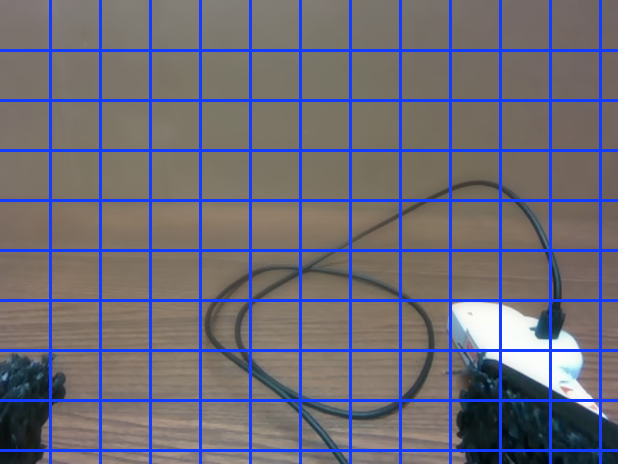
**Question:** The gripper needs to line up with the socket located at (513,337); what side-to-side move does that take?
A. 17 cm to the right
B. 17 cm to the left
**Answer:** A.

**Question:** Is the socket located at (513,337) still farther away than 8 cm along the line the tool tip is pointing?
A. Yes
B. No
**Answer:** A.

